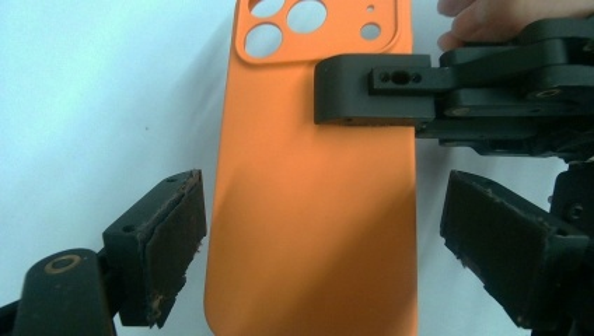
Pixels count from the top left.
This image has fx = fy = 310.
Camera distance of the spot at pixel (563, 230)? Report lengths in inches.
Around 2.1 inches

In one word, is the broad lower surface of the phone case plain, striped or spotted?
Plain

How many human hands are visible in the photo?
One hand

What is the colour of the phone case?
Bright orange

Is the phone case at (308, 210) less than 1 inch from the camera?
Nope

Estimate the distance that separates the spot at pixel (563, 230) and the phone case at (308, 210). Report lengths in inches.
Around 2.1 inches

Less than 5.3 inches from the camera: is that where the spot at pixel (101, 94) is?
Nope

